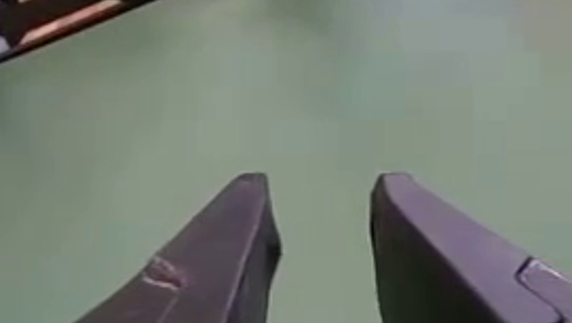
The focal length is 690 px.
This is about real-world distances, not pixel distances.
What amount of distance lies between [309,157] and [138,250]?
11.4cm

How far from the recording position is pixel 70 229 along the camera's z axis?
45.4 cm

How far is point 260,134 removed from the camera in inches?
18.17

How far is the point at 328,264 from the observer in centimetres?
33.5

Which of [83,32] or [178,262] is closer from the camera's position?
[178,262]

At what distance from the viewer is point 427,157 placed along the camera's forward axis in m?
0.373

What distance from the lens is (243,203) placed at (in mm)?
93

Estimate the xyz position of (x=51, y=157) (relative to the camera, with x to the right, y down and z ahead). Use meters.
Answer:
(-0.191, -0.004, 0.557)

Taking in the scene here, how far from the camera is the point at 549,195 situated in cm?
31.6

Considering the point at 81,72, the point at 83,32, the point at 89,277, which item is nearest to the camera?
the point at 89,277

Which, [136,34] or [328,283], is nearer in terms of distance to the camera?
[328,283]

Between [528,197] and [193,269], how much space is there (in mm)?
276

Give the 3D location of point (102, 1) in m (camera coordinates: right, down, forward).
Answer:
(-0.236, -0.206, 0.861)

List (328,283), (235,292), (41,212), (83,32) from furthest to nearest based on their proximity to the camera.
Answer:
(83,32), (41,212), (328,283), (235,292)

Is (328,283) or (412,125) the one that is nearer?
(328,283)

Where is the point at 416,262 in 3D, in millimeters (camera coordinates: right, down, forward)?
(16, 12, 86)

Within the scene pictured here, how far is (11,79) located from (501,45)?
57.2cm

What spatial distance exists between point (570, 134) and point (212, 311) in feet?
1.041

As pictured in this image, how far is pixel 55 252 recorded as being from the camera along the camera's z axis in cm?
43.7

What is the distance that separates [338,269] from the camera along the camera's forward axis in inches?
13.01

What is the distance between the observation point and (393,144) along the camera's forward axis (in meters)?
0.394

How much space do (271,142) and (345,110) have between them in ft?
0.170

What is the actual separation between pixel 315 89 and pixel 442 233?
40.1cm
